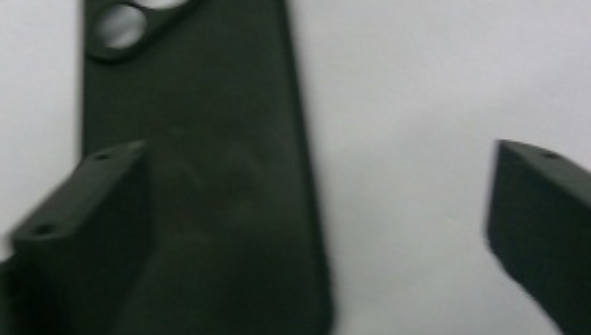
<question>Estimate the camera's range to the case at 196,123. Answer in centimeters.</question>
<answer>It's 16 centimeters away.</answer>
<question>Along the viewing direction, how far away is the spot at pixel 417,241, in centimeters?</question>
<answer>Somewhere near 14 centimeters.</answer>
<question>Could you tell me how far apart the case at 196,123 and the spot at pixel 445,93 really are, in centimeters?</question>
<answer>My estimate is 8 centimeters.</answer>
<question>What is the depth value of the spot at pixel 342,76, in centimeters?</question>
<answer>16 centimeters.</answer>
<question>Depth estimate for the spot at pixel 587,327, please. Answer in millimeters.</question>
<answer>Somewhere near 74 millimeters.</answer>
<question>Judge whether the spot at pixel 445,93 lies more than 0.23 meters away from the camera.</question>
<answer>No.</answer>
